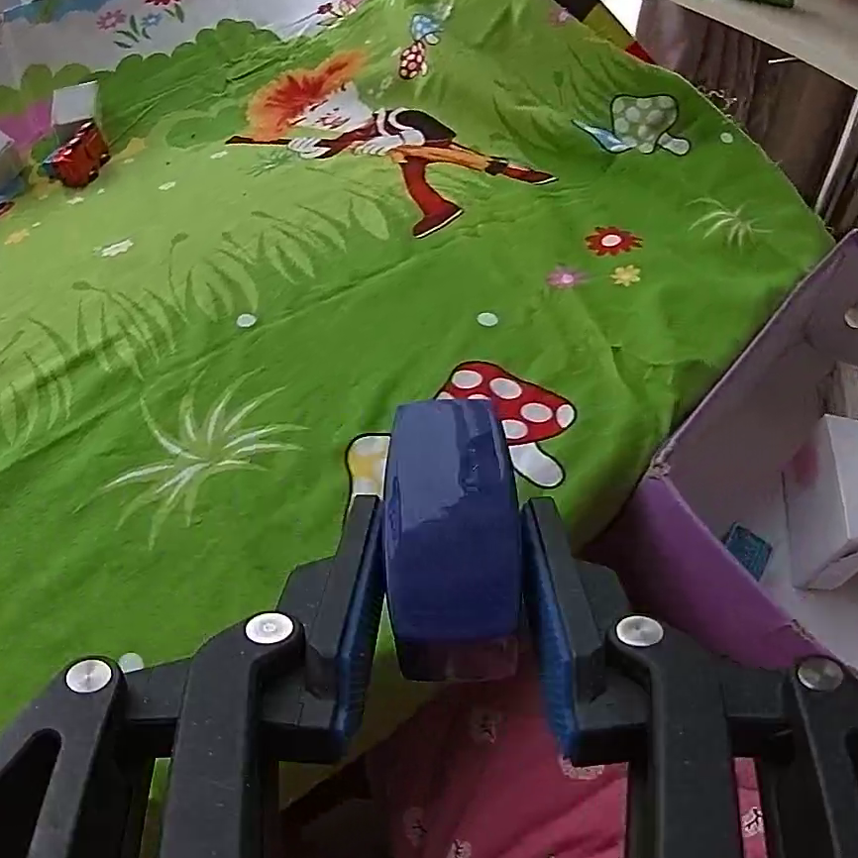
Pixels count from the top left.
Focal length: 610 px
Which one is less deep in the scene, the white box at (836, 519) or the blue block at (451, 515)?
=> The blue block is in front.
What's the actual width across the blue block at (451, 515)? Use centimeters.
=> Maybe 2.3cm.
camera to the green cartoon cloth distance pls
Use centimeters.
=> I'd estimate 39.4cm.
